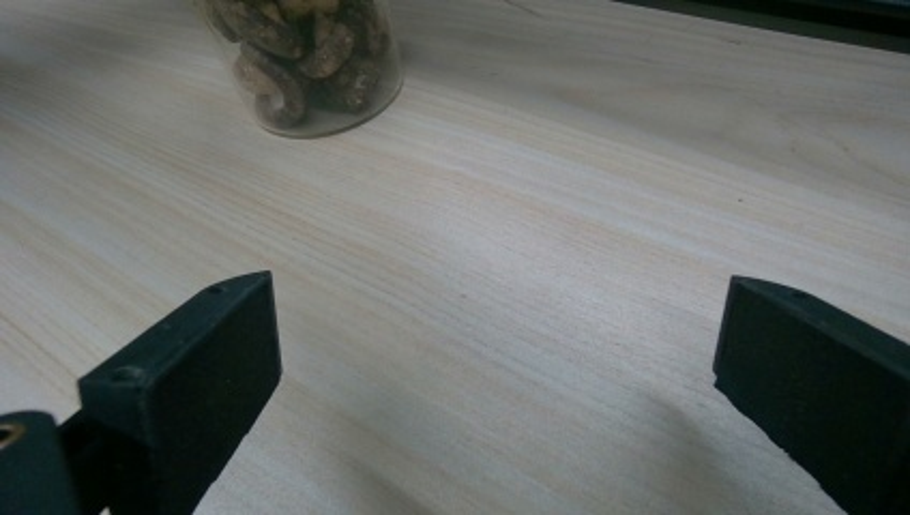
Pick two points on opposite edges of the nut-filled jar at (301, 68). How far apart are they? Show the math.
Actual size ≈ 6.0 cm
Opposite edges: (230, 68), (400, 68)
Size in the image = 400 - 230 = 170 px
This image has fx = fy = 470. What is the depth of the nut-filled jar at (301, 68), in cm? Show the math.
Distance from the camera = focal length * actual size / size in the image = 470 * 6.0 / 170 = 16.6 cm
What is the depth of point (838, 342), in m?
0.06
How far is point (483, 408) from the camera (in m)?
0.11
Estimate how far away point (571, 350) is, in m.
0.12
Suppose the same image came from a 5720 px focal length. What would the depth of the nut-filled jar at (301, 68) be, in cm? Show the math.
Distance from the camera = focal length * actual size / size in the image = 5720 * 6.0 / 170 = 201.9 cm
